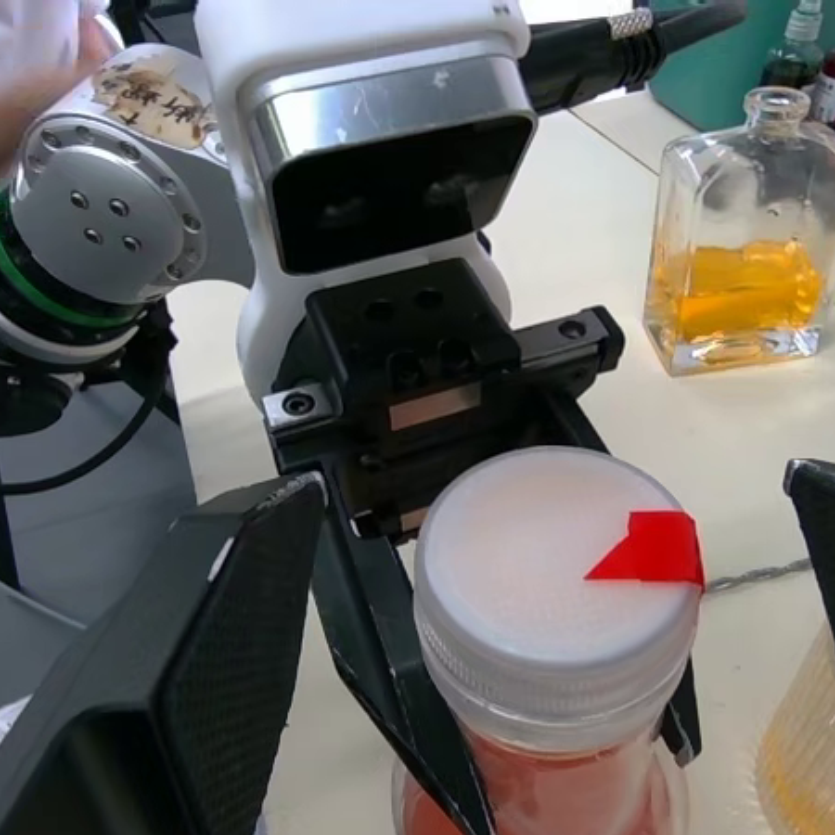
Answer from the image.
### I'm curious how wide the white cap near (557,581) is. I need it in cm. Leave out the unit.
4

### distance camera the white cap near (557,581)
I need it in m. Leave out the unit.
0.10

